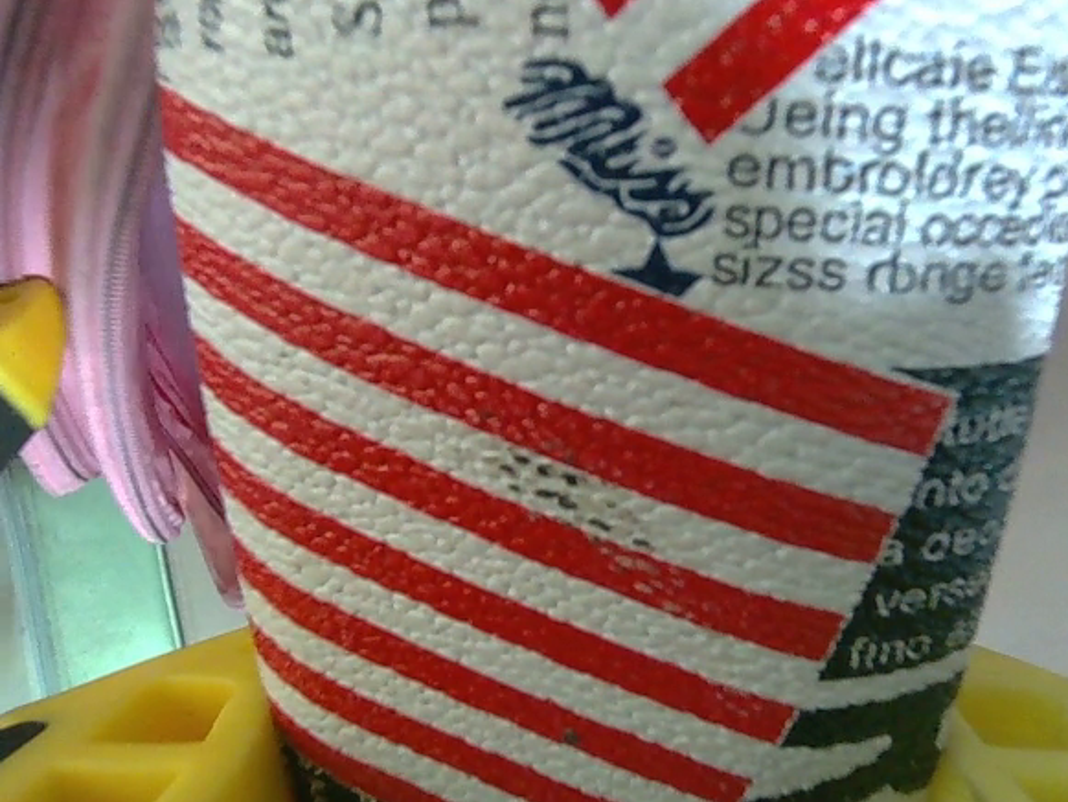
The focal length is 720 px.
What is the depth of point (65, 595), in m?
0.49
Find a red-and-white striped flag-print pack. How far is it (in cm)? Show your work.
Pixel: (589, 407)
Edges: (204, 389), (1035, 389)
Size in pixels = 1035 - 204 = 831 px
True size ~ 6.5 cm
Distance = focal length * true size / size in pixels = 720 * 6.5 / 831 = 5.6 cm
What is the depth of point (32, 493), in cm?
49.3
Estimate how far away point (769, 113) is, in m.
0.05
